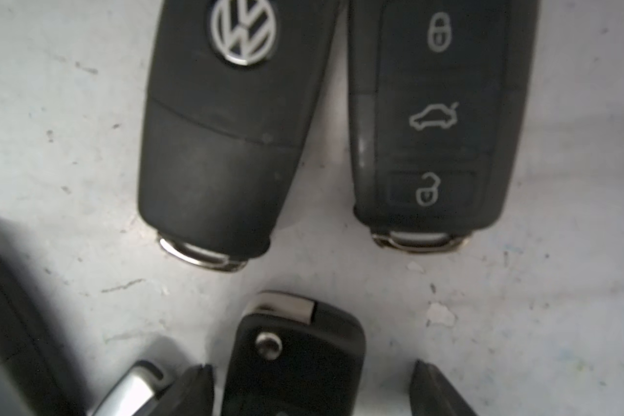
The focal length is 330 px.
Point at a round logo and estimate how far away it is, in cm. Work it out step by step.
Pixel: (244, 32)
Edges: (209, 25), (276, 25)
Span in the image = 276 − 209 = 67 px
Actual span ≈ 1.3 cm
Depth = focal length × actual span / span in the image = 330 × 1.3 / 67 = 6.4 cm
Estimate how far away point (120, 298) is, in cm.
9.2
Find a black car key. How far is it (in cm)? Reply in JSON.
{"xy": [427, 192], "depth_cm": 6.5}
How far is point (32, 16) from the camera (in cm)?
7.7
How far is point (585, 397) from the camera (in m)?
0.09
